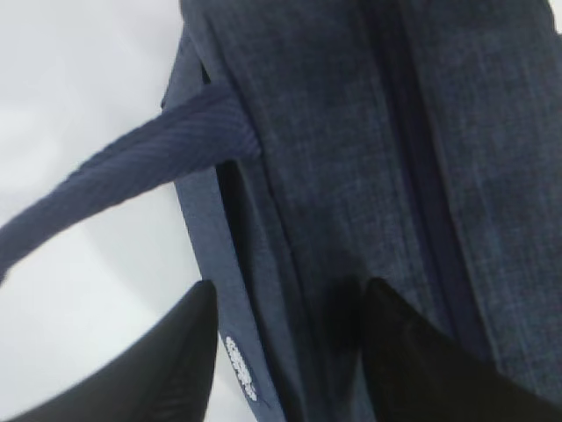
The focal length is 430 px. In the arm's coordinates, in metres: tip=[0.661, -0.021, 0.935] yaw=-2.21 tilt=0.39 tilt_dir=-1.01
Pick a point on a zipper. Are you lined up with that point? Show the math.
Zipper: pixel (442, 252)
Spot straight below the gripper: (289, 310)
Gap right in the picture ≈ 0.042 m
Gap up in the picture ≈ 0.017 m
Picture right, in the arm's axes = (cos(yaw), sin(yaw)) = (cos(-2.21), sin(-2.21)) = (-0.597, -0.803)
Picture up, in the arm's axes = (-sin(yaw), cos(yaw)) = (0.803, -0.597)
Move = gap right × picture right + gap up × picture up = 0.042 × (-0.597, -0.803) + 0.017 × (0.803, -0.597) = (-0.011, -0.044) m
New position = tip + move = (0.661, -0.021) + (-0.011, -0.044) = (0.650, -0.065) m
Distance to move = √((-0.011)² + (-0.044)²) = 0.045 m
Lined up (within 0.02 m)? 0.045 ≥ 0.02, so no
